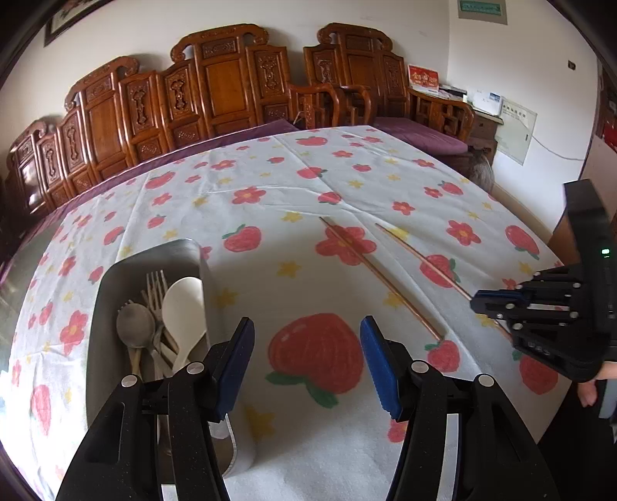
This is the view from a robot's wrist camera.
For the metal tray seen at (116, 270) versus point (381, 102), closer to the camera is the metal tray seen at (116, 270).
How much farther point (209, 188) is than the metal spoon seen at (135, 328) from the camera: 21.7cm.
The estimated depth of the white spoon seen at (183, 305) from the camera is 19.2cm.
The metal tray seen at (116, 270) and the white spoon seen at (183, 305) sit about 9.2cm from each other.
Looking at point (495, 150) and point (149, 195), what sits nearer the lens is point (149, 195).
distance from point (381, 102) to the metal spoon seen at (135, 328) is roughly 158.8cm
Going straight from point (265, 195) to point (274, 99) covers 100.8cm.
